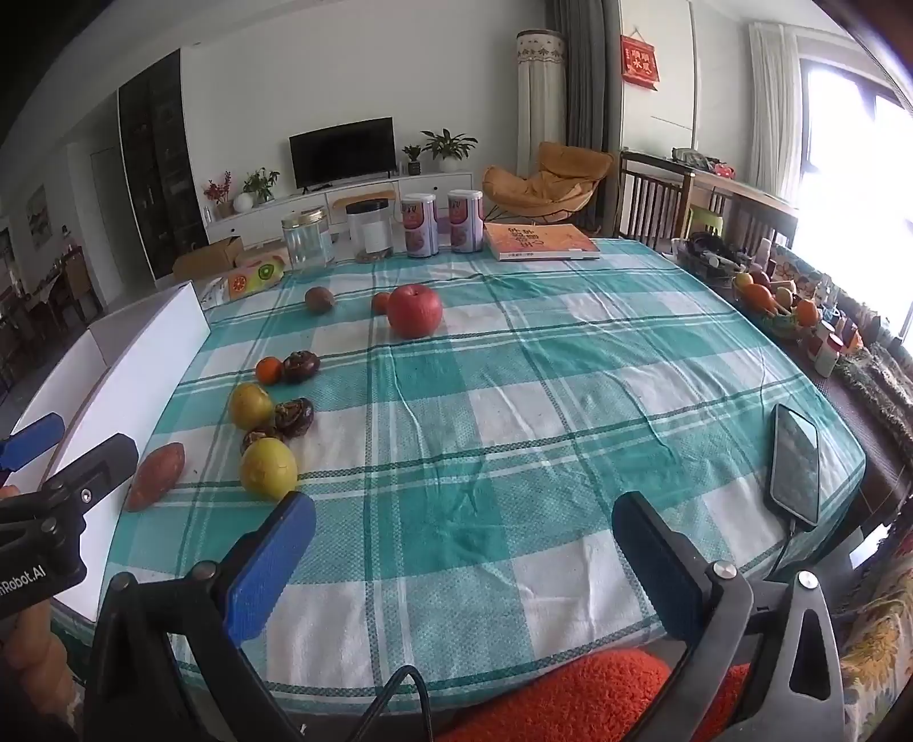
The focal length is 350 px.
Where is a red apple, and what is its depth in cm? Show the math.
Location: (413, 307)
Edges: (386, 311), (441, 311)
Span in the image = 441 - 386 = 55 px
Physical span: about 6.5 cm
Distance from the camera = focal length * physical span / span in the image = 350 * 6.5 / 55 = 41.4 cm
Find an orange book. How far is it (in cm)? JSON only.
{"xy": [508, 241], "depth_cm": 61.9}
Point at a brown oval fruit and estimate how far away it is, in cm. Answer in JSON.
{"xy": [163, 457], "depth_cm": 24.6}
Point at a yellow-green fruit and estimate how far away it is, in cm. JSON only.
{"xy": [267, 462], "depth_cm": 23.5}
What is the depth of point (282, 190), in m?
2.36
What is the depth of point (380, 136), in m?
2.23
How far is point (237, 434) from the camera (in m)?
0.31
